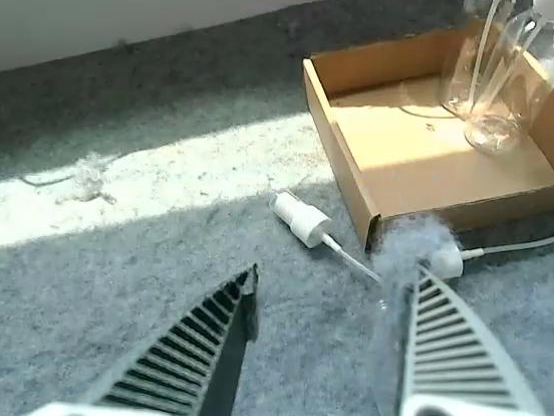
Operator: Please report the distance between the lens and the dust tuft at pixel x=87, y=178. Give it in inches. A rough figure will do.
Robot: 13 inches
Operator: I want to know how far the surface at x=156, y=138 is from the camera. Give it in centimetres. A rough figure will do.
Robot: 36 centimetres
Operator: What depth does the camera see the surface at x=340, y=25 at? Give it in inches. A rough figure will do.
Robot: 17 inches
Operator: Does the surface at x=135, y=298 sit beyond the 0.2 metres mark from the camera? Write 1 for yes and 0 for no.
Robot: 1
